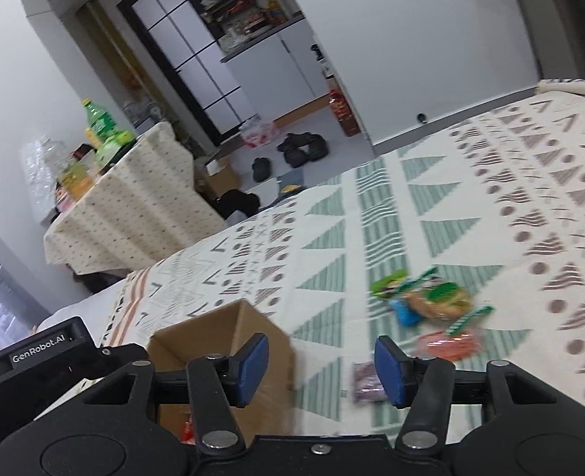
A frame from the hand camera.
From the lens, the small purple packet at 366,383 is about 26.5 cm away.
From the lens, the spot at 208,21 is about 253.7 cm away.
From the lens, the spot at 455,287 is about 28.9 cm away.
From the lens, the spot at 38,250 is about 139.0 cm away.
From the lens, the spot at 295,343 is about 37.2 cm away.
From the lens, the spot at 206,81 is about 296.4 cm away.
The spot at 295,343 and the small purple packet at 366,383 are 12.3 cm apart.
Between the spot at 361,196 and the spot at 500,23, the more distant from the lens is the spot at 500,23.
